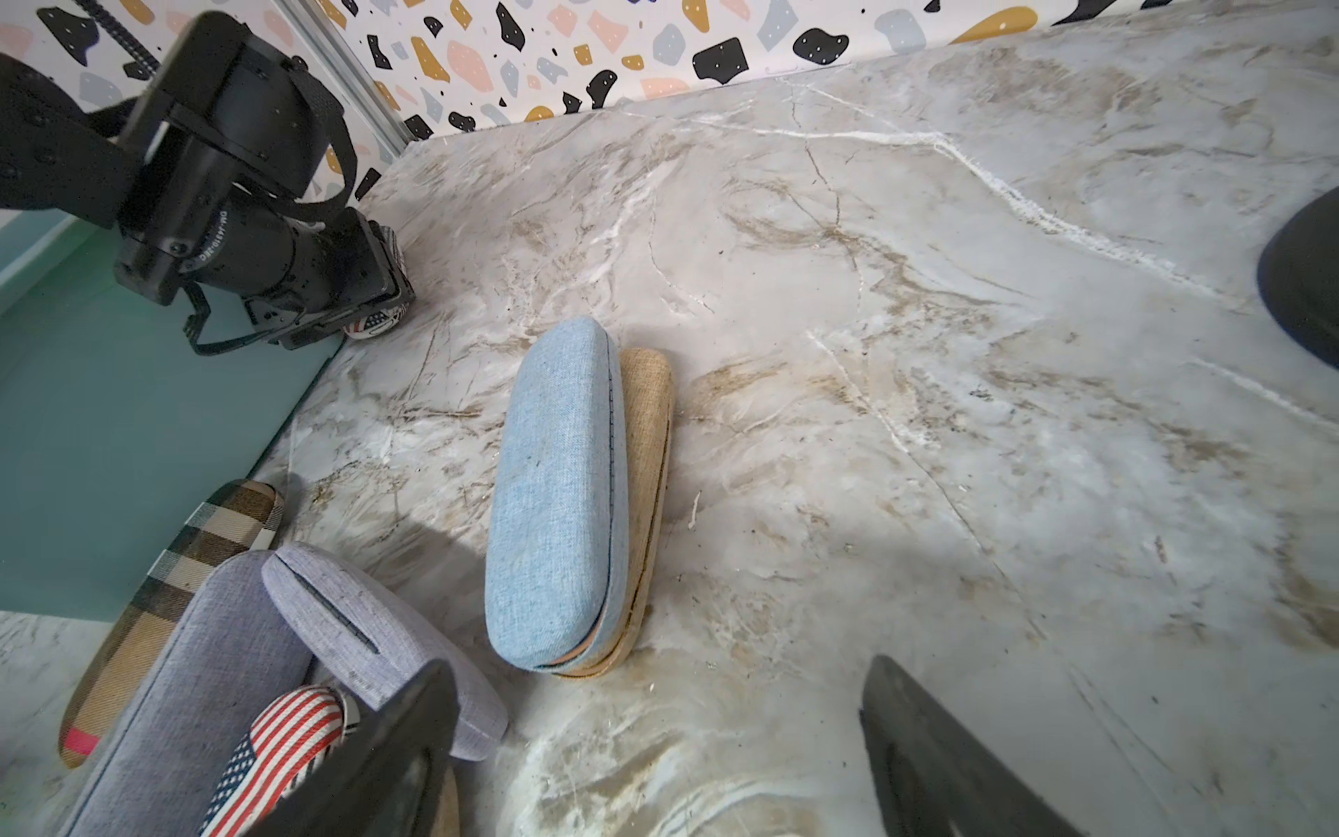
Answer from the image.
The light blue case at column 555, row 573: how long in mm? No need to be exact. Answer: roughly 153 mm
